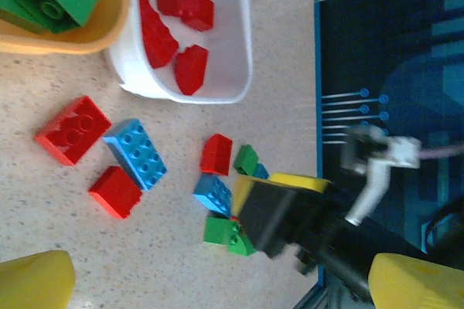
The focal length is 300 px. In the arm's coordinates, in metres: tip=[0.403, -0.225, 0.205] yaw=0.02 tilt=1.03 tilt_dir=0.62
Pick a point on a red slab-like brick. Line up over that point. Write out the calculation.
Red slab-like brick: pixel (81, 123)
Going straight down, the gripper lands at: (0, 211)
Gap right in the picture ≈ 0.045 m
Gap up in the picture ≈ 0.066 m
Picture right, in the arm's axes = (cos(yaw), sin(yaw)) = (cos(0.02), sin(0.02)) = (1.000, 0.020)
Picture up, in the arm's axes = (-sin(yaw), cos(yaw)) = (-0.020, 1.000)
Move = gap right × picture right + gap up × picture up = 0.045 × (1.000, 0.020) + 0.066 × (-0.020, 1.000) = (0.044, 0.067) m
New position = tip + move = (0.403, -0.225) + (0.044, 0.067) = (0.447, -0.158) m
Length of the move = √(0.044² + 0.067²) = 0.080 m
Already lined up (within 0.02 m)? 0.080 ≥ 0.02, so no
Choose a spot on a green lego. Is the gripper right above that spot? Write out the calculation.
Green lego: pixel (246, 161)
Going straight down, the gripper lands at: (0, 211)
Gap right in the picture ≈ 0.292 m
Gap up in the picture ≈ 0.040 m
Picture right, in the arm's axes = (cos(yaw), sin(yaw)) = (cos(0.02), sin(0.02)) = (1.000, 0.020)
Picture up, in the arm's axes = (-sin(yaw), cos(yaw)) = (-0.020, 1.000)
Move = gap right × picture right + gap up × picture up = 0.292 × (1.000, 0.020) + 0.040 × (-0.020, 1.000) = (0.291, 0.046) m
New position = tip + move = (0.403, -0.225) + (0.291, 0.046) = (0.694, -0.179) m
Length of the move = √(0.291² + 0.046²) = 0.295 m
Lined up (within 0.02 m)? 0.295 ≥ 0.02, so no
